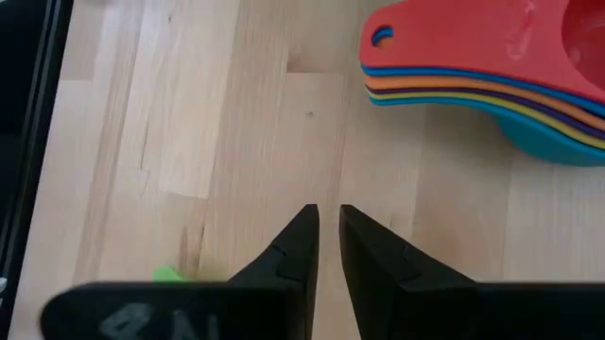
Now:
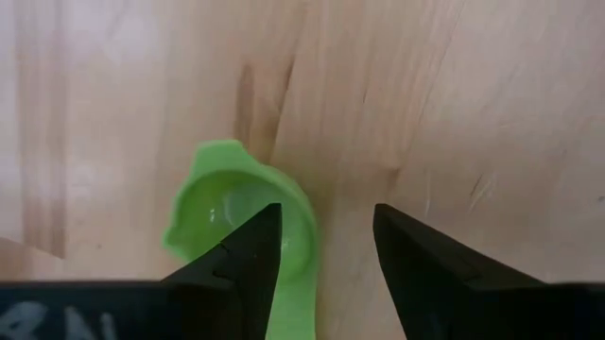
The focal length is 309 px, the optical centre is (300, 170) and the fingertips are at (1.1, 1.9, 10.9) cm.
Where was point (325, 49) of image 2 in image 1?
[217, 220]
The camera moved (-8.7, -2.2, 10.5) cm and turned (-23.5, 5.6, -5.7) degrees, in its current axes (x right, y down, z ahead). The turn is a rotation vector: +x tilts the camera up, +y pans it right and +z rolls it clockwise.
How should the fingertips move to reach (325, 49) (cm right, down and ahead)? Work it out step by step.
Same point in image 1: (217, 220)
Lens distortion: small
With the camera's turn undone = (217, 220) rotated by (23.5, -5.6, 5.7) degrees = (182, 80)
Shift in x = 182 - 325 = -143 px
Pixels from centre = 182 - 300 = -118 px
Depth = (focal length × move right - pixels from centre × move ahead) / shift = (309 × (-8.7) - (-118) × 10.5) / (-143) = (-2688.3 - (-1239)) / (-143) = -1449.3 / (-143) = 10.1 cm
Right of the camera = (x - centre x) × depth / focal length = (325 - 300) × 10.1 / 309 = 0.8 cm
Down from the camera = (y - centre y) × depth / focal length = (49 - 170) × 10.1 / 309 = -4.0 cm
From the fingertips = (right, down, depth) - fingertips = (0.8, -4.0, 10.1) - (1.1, 1.9, 10.9) = (-0.3, -5.9, -0.8) cm
If I closed now, would that point be between the fingertips? no
